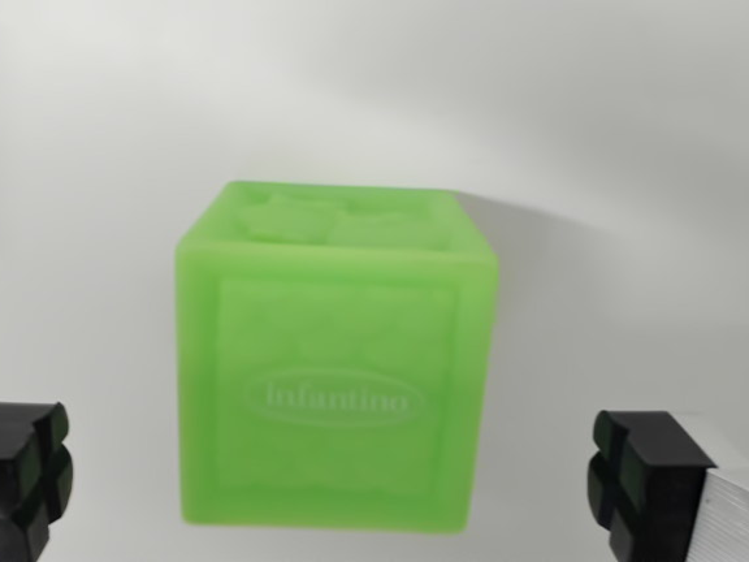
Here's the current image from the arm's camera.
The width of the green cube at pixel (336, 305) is 5cm.
